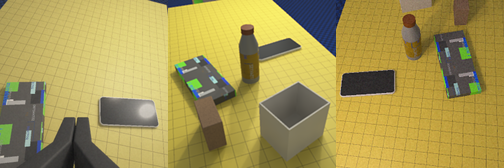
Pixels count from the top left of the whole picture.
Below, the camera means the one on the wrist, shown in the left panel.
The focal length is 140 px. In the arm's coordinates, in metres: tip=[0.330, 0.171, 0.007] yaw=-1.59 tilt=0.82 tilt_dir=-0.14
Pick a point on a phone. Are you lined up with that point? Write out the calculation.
Phone: pixel (127, 112)
Spot straight below the gripper: (74, 141)
Error right in the image ≈ 0.131 m
Error up in the image ≈ 0.078 m
Image right, in the arm's axes = (cos(yaw), sin(yaw)) = (cos(-1.59), sin(-1.59)) = (-0.019, -1.000)
Image up, in the arm's axes = (-sin(yaw), cos(yaw)) = (1.000, -0.019)
Move = error right × image right + error up × image up = 0.131 × (-0.019, -1.000) + 0.078 × (1.000, -0.019) = (0.076, -0.132) m
Goal = tip + move = (0.330, 0.171) + (0.076, -0.132) = (0.406, 0.039) m
Distance to move = √(0.076² + (-0.132)²) = 0.152 m
Lined up (within 0.02 m)? 0.152 ≥ 0.02, so no
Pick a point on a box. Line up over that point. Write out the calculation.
Box: pixel (20, 124)
Spot straight below the gripper: (74, 141)
Error right in the image ≈ -0.109 m
Error up in the image ≈ 0.042 m
Image right, in the arm's axes = (cos(yaw), sin(yaw)) = (cos(-1.59), sin(-1.59)) = (-0.019, -1.000)
Image up, in the arm's axes = (-sin(yaw), cos(yaw)) = (1.000, -0.019)
Move = error right × image right + error up × image up = -0.109 × (-0.019, -1.000) + 0.042 × (1.000, -0.019) = (0.044, 0.108) m
Goal = tip + move = (0.330, 0.171) + (0.044, 0.108) = (0.374, 0.279) m
Distance to move = √(0.044² + 0.108²) = 0.117 m
Lined up before the move (within 0.02 m)? 0.117 ≥ 0.02, so no
